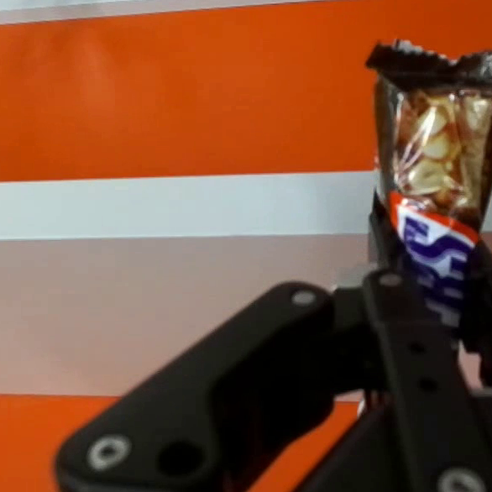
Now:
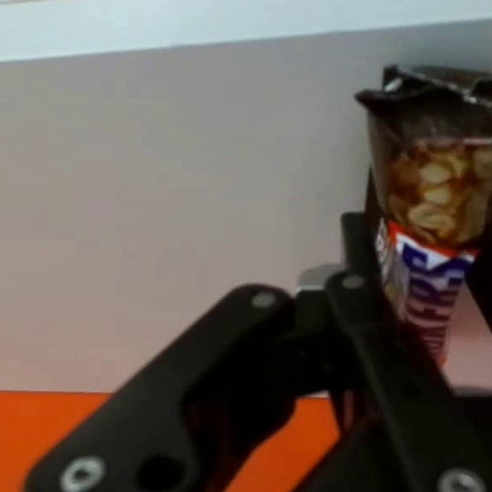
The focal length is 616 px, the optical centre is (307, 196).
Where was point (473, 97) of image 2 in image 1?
moved
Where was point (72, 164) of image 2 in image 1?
[145, 282]
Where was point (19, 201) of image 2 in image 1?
[100, 298]
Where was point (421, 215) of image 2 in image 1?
moved
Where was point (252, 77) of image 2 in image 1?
[279, 248]
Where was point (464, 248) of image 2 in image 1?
moved
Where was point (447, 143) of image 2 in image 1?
moved
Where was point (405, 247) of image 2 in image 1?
moved
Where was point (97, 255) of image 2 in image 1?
[153, 326]
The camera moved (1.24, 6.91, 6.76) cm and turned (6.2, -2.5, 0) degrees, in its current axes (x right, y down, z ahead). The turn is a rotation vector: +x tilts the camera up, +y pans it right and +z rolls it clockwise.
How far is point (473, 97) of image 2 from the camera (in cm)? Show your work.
Same point in image 1: it moved, so can't triangulate
Estimated depth ≈ 12.2 cm
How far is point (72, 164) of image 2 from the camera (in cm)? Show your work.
Same point in image 1: (145, 282)
Lens distortion: small
Without the rotation = (145, 282) rotated by (-6.2, 2.5, 0) degrees = (170, 350)
Disparity in y = 350 - 164 = 186 px
Pixels from centre = 350 - 196 = 154 px
Depth = (focal length * move down - pixels from centre * move ahead) / disparity = (616 * 6.91 - 154 * 6.76) / 186 = (4256.56 - 1041.04) / 186 = 3215.52 / 186 = 17.3 cm
